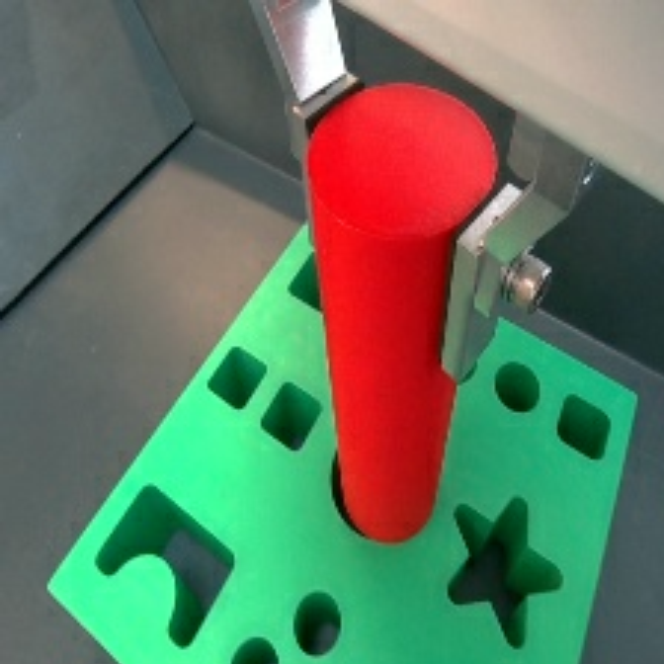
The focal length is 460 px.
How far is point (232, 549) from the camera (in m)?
0.226
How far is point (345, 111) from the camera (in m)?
0.129
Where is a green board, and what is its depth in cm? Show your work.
Position in the image: (262, 653)
Endpoints: (149, 444), (582, 639)
Apparent size = √((582 − 149)² + (639 − 444)²) = 475 px
True size ≈ 22.9 cm
Depth = focal length × true size / apparent size = 460 × 22.9 / 475 = 22.2 cm
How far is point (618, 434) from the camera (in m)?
0.256
